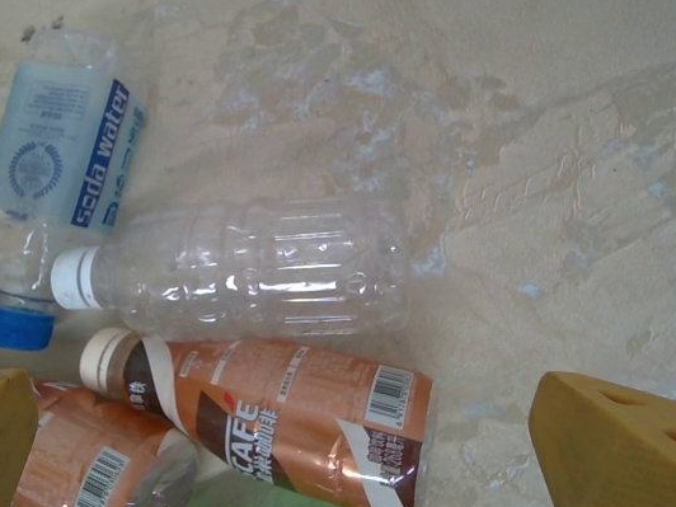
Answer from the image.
If the gripper moved a little to the left in this view, would it get closer to the white cap near (71, 273)?
a: yes
b: no
Answer: a
In a horizontally flipped copy of this photo, is the white cap near (71, 273) to the right or left of the white-capped bottle near (261, 267)?
a: left
b: right
Answer: b
